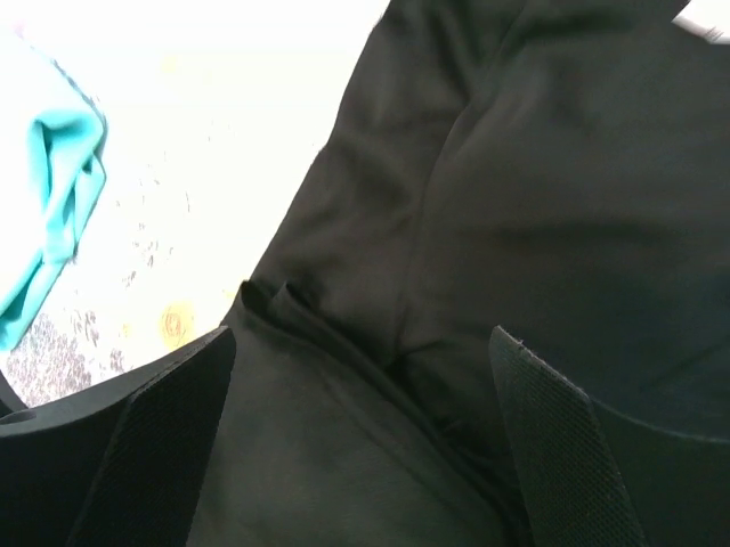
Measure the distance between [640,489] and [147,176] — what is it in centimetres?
33.1

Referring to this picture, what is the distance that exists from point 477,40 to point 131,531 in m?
0.215

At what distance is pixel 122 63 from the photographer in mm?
346

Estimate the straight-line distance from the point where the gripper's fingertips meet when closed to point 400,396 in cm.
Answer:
5.4

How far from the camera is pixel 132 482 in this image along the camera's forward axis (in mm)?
84

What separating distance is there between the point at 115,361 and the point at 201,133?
0.547ft

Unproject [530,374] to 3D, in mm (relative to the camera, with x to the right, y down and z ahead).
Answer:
(41, 24, 111)

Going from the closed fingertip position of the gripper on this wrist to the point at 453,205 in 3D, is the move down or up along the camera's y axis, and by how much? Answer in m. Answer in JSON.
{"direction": "up", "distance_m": 0.051}

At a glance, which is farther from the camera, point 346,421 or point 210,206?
point 210,206

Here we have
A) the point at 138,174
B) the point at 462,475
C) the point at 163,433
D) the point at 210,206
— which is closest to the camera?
the point at 163,433

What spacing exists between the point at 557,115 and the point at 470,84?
0.042m

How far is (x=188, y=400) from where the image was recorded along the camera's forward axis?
0.109 metres

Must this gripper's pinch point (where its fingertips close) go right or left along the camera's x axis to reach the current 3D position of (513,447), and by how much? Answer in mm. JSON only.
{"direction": "right", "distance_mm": 43}

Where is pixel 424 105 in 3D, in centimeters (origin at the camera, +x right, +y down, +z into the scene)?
(2.8, -8.2, 21.0)

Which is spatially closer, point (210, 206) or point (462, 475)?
point (462, 475)

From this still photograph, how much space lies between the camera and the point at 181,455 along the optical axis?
0.105 metres

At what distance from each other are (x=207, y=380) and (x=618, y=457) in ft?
0.320

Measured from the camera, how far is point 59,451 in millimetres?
64

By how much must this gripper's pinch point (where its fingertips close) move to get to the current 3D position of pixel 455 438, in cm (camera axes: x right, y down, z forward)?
(3.8, 4.5, 3.1)

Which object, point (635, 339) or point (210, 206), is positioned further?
point (210, 206)

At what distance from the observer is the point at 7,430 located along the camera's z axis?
0.064 meters

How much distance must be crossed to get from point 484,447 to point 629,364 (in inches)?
2.41

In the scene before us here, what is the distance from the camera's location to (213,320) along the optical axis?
10.42 inches

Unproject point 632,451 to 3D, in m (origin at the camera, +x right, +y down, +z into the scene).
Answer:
(0.041, 0.027, 0.068)

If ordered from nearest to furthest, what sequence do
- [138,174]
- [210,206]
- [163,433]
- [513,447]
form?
[163,433], [513,447], [210,206], [138,174]

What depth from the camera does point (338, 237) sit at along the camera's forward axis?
22.6cm

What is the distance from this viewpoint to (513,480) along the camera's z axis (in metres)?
0.167
